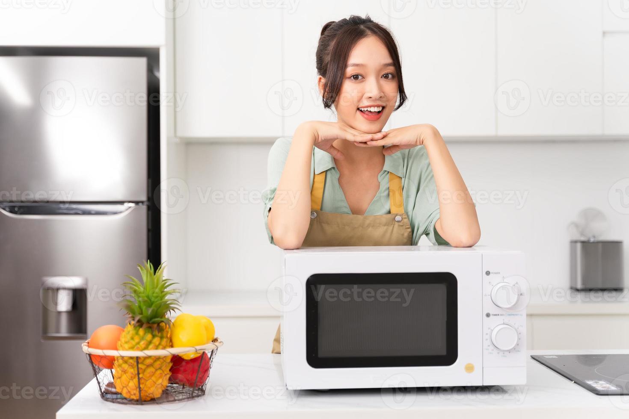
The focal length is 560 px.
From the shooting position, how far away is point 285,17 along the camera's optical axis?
2064 mm

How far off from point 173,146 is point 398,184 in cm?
114

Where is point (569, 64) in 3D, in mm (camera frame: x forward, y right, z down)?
(2080, 950, -540)

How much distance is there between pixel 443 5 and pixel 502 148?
0.66 metres

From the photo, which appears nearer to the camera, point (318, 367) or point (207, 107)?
point (318, 367)

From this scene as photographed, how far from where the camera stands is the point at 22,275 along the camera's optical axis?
1859 millimetres

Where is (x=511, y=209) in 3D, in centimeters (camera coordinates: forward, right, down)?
(237, 84, 0)

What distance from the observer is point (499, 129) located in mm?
2088

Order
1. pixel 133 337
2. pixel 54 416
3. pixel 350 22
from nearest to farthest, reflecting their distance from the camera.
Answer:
pixel 133 337 → pixel 350 22 → pixel 54 416

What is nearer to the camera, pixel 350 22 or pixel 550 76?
pixel 350 22

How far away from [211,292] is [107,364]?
153cm

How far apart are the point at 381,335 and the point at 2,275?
152 centimetres

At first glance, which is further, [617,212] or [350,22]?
[617,212]

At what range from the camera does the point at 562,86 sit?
2.09m

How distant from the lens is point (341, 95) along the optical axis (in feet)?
3.77

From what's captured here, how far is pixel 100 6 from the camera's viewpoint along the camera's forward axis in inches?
76.0

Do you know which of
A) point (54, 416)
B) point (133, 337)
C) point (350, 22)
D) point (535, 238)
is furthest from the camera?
point (535, 238)

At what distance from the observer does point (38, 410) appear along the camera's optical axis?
185 cm

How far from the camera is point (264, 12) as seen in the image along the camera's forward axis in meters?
2.06

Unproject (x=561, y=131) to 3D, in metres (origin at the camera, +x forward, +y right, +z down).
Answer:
(2.10, 0.93, -0.30)

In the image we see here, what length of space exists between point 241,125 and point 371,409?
1470mm

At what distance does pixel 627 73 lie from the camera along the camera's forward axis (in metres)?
2.13

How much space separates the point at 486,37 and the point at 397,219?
121 centimetres
